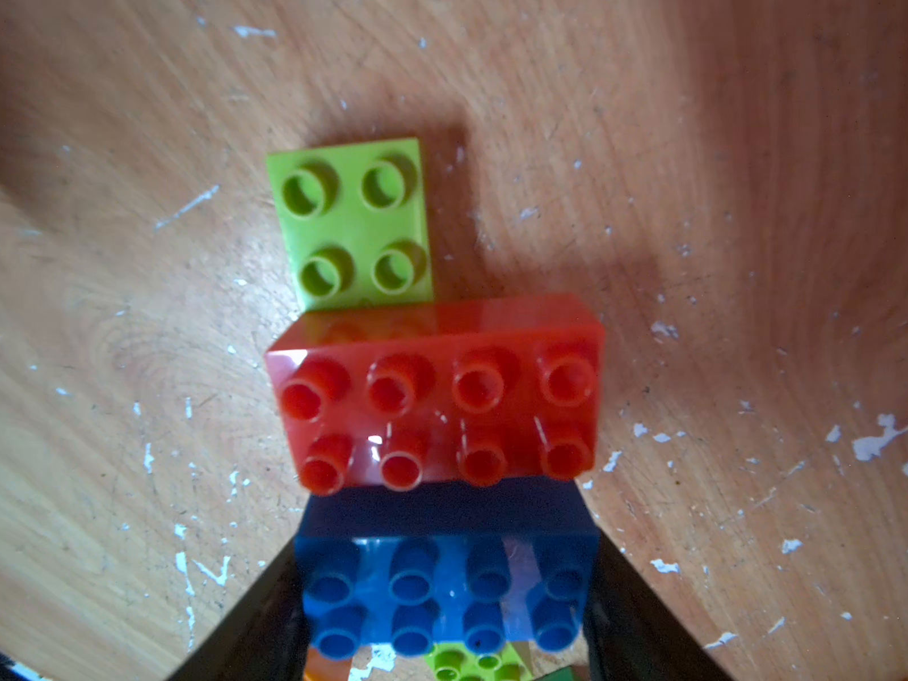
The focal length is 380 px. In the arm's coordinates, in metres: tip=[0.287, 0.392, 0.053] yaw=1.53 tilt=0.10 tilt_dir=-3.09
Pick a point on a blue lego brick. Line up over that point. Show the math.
Blue lego brick: at (492, 566)
Where the gripper would land: (452, 456)
Offset right in the image ≈ 0.008 m
Offset up in the image ≈ 0.012 m (as if seen from straight overhead; perspective puts the point's pixel below the landing spot)
Image right, in the arm's axes = (cos(yaw), sin(yaw)) = (cos(1.53), sin(1.53)) = (0.041, 0.999)
Image up, in the arm's axes = (-sin(yaw), cos(yaw)) = (-0.999, 0.041)
Move = offset right × image right + offset up × image up = 0.008 × (0.041, 0.999) + 0.012 × (-0.999, 0.041) = (-0.012, 0.008) m
Target = tip + move = (0.287, 0.392) + (-0.012, 0.008) = (0.275, 0.400) m
Length of the move = √((-0.012)² + 0.008²) = 0.014 m
Already lined up (within 0.02 m)? 0.014 < 0.02, so yes
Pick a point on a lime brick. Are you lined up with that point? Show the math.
Lime brick: at (348, 192)
Where the gripper would land: (452, 456)
Offset right in the image ≈ -0.023 m
Offset up in the image ≈ 0.078 m
Image right, in the arm's axes = (cos(yaw), sin(yaw)) = (cos(1.53), sin(1.53)) = (0.041, 0.999)
Image up, in the arm's axes = (-sin(yaw), cos(yaw)) = (-0.999, 0.041)
Move = offset right × image right + offset up × image up = -0.023 × (0.041, 0.999) + 0.078 × (-0.999, 0.041) = (-0.079, -0.020) m
Target = tip + move = (0.287, 0.392) + (-0.079, -0.020) = (0.208, 0.372) m
Length of the move = √((-0.079)² + (-0.020)²) = 0.081 m
Lined up (within 0.02 m)? 0.081 ≥ 0.02, so no
